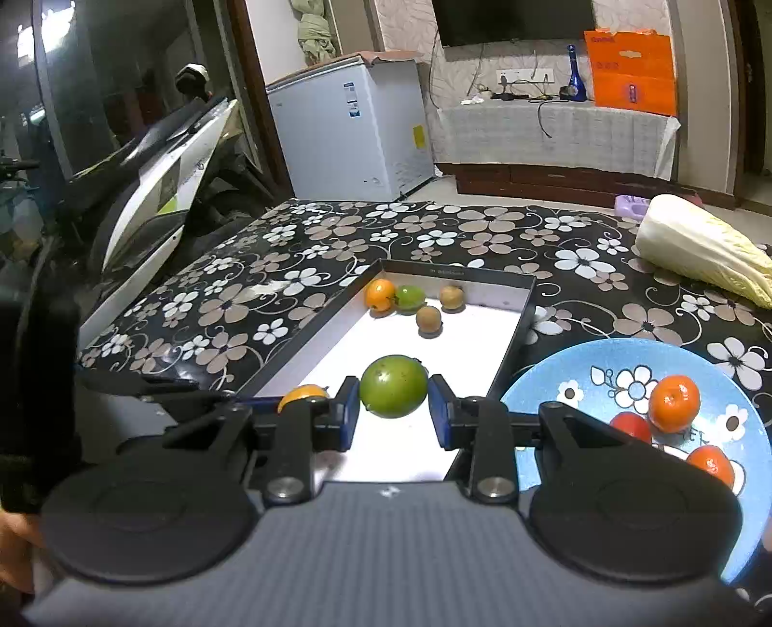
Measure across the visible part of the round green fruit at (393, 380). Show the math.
Real size ≈ 2.7 cm
Edge pixels: (393, 355), (393, 418)
Apparent size = 418 − 355 = 63 px
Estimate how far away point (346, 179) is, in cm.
205.9
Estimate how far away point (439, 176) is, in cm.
234.7
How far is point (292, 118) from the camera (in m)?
1.995
